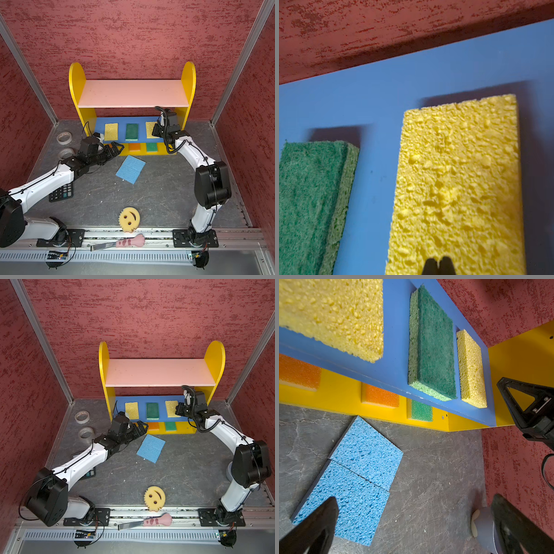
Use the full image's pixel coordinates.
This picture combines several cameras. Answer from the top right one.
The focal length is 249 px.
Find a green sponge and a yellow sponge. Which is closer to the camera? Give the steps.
Green sponge: pixel (303, 226), depth ≈ 17.2 cm
Yellow sponge: pixel (458, 208), depth ≈ 13.3 cm
Compare the depths: 13.3 < 17.2
Closer: yellow sponge
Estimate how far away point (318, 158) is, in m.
0.189
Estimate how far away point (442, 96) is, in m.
0.184
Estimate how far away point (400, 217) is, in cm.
14.4
